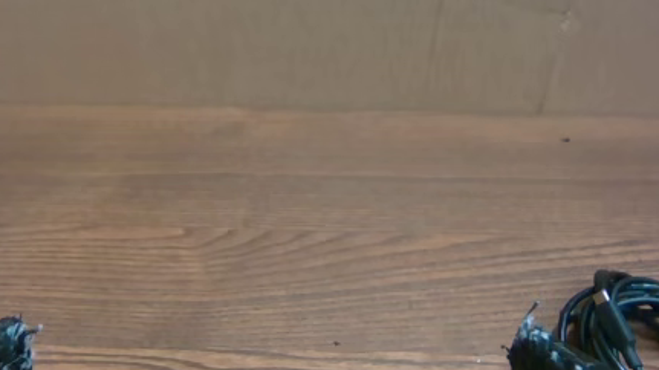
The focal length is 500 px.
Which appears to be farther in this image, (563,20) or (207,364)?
(563,20)

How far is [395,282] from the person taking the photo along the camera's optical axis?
360mm

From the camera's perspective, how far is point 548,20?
23.23 inches

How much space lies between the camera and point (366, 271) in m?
0.367

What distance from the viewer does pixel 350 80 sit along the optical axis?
0.608m

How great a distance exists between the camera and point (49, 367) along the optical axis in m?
0.275

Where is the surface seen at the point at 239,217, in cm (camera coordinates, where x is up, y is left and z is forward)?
(-2.7, 7.7, 41.3)

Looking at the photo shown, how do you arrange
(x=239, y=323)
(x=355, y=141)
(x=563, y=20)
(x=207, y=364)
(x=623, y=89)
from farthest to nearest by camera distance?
(x=623, y=89)
(x=563, y=20)
(x=355, y=141)
(x=239, y=323)
(x=207, y=364)

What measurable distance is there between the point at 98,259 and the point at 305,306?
0.159 m

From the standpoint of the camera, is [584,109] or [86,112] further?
[584,109]

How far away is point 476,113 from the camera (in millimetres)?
628

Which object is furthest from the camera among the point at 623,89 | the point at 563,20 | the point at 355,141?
the point at 623,89

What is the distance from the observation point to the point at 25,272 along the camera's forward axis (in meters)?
0.338

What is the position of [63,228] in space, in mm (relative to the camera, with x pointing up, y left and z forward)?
(-36, 216, 383)

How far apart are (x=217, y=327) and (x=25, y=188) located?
0.255 metres

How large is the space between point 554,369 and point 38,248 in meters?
0.379

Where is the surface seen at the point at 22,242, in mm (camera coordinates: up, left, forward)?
(-45, 241, 367)

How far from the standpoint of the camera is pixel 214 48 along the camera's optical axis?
0.576 metres

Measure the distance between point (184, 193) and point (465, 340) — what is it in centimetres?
26.0

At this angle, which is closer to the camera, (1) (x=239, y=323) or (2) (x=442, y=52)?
(1) (x=239, y=323)

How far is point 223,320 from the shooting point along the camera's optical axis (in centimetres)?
31.8

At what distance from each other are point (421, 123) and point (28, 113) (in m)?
0.471

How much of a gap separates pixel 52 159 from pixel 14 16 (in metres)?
0.205
